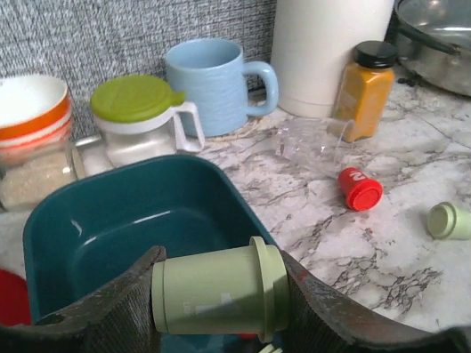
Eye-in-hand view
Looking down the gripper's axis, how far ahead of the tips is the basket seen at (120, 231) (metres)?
Approximately 0.117 metres.
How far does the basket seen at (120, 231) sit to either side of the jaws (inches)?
Left: 3.7 inches.
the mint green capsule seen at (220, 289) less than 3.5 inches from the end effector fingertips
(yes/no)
Yes.
